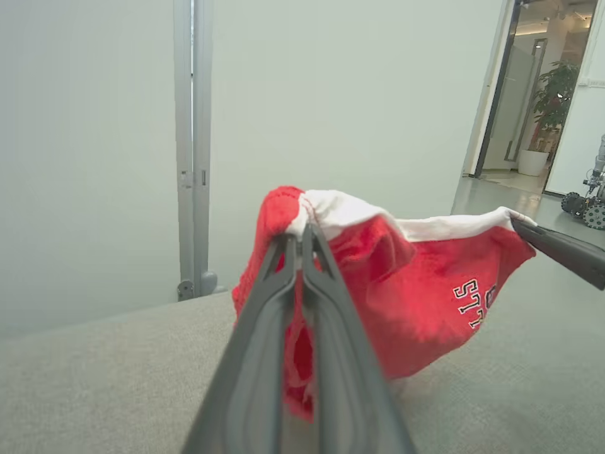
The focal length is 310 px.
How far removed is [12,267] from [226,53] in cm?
59.7

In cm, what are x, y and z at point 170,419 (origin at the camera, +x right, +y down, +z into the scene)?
(-11.3, 16.5, 25.8)

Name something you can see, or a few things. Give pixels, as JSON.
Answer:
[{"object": "garment", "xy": [421, 297]}]

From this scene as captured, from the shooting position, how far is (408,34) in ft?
2.770

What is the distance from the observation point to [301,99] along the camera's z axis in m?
0.750

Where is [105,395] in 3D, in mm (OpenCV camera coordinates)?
(-178, 153, 268)

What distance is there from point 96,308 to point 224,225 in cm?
33.7

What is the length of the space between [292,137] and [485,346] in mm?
592

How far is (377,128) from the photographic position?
2.991 feet

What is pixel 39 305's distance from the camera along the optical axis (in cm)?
59.3

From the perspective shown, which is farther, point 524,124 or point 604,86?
point 524,124

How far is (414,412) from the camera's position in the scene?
0.304m

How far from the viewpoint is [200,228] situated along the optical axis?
28.81 inches

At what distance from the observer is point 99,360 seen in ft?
0.999

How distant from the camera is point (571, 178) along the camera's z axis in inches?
136.54

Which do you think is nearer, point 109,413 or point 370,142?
point 109,413

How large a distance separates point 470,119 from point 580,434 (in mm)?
1046

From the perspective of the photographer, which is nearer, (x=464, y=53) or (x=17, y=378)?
(x=17, y=378)
